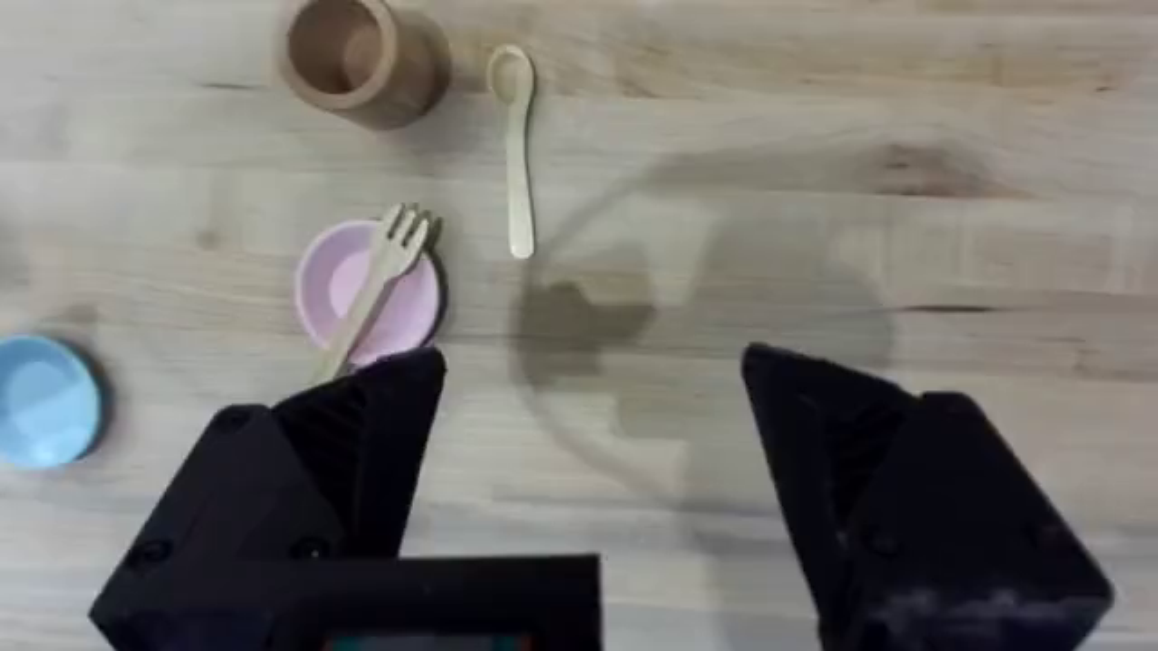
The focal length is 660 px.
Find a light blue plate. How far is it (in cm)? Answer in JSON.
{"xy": [38, 398], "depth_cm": 38.6}
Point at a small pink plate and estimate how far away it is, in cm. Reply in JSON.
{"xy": [341, 286], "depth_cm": 36.5}
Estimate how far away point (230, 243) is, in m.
0.37
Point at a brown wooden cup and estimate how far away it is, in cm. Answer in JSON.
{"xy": [355, 53], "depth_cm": 34.4}
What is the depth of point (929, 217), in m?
0.34
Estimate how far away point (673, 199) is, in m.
0.35
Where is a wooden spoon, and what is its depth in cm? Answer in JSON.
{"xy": [520, 143], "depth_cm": 35.0}
